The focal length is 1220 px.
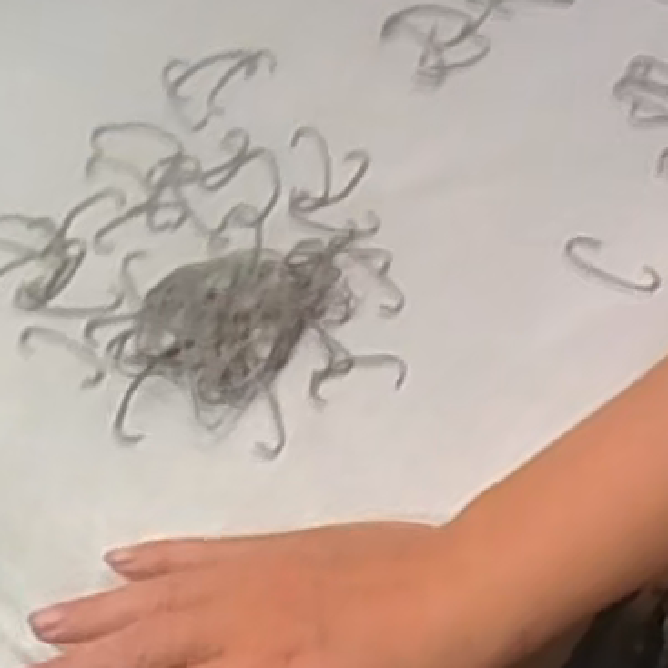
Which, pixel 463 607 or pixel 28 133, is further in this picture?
pixel 28 133

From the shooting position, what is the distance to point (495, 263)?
486 mm

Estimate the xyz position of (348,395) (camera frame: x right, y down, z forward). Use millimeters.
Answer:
(6, 23, 464)

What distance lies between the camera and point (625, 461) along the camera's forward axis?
1.274 feet

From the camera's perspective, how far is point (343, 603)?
389 millimetres

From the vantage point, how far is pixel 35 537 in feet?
1.464

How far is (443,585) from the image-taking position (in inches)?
15.35

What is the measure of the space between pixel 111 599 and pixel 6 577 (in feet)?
0.145

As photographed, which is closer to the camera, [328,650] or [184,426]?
[328,650]

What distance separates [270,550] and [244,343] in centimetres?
8.8

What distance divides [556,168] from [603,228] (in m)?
0.035

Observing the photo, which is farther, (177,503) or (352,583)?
(177,503)

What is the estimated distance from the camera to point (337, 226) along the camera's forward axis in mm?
493

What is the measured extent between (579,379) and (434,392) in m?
0.056

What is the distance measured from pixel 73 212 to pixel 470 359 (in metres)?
0.174

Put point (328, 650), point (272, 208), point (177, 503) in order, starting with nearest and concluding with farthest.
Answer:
1. point (328, 650)
2. point (177, 503)
3. point (272, 208)

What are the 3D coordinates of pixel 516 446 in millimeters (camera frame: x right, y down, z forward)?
(68, 42, 451)

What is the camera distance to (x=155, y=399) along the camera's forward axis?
46.6 cm

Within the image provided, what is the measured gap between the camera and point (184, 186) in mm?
509

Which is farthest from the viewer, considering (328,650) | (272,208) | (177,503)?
(272,208)

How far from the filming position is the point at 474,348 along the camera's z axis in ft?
1.545

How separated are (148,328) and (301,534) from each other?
0.344 feet

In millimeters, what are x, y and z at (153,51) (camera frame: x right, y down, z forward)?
(-78, -123, 537)
